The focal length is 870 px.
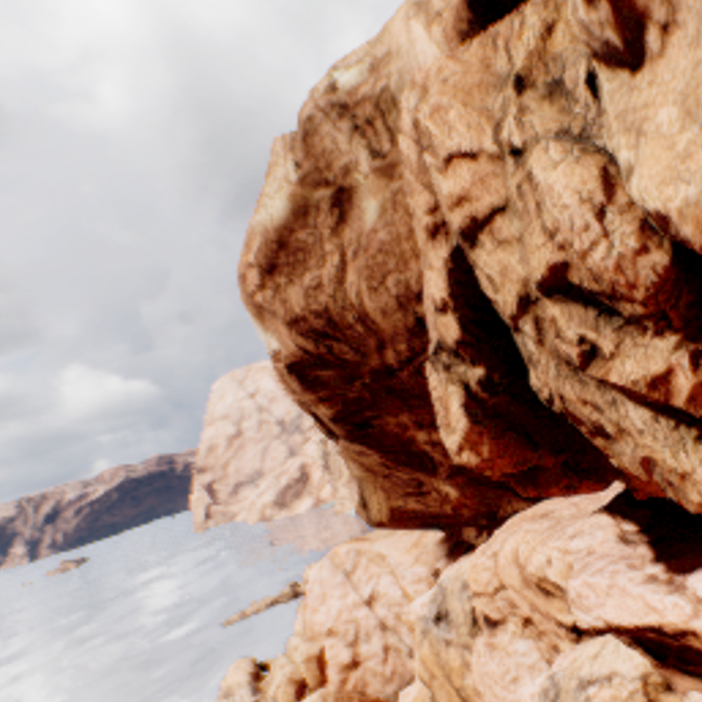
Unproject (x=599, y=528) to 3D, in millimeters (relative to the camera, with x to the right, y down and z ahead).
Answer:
(5875, 4211, 19642)

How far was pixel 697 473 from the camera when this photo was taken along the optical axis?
38.1ft

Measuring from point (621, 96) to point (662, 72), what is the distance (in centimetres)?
86

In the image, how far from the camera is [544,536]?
21.8 m

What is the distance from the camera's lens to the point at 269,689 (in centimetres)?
4397

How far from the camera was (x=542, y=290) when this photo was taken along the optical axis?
12.4 m

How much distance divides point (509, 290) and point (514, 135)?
2.38 metres

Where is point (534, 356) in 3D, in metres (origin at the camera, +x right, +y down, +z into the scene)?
(3.05, 0.12, 14.19)

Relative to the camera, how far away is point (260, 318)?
96.1 feet

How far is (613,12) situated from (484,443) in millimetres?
7501

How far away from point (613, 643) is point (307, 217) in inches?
588

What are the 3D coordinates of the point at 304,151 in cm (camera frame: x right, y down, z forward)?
(-97, -534, 2612)

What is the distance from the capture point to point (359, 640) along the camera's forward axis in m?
40.7

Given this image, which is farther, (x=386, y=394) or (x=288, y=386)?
(x=288, y=386)

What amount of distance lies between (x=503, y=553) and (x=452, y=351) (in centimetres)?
1077

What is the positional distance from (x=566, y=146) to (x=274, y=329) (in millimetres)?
18218

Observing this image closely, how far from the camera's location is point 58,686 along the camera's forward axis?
275 feet

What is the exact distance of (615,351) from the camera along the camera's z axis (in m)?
11.6

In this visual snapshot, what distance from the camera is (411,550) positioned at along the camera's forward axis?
39.0 metres
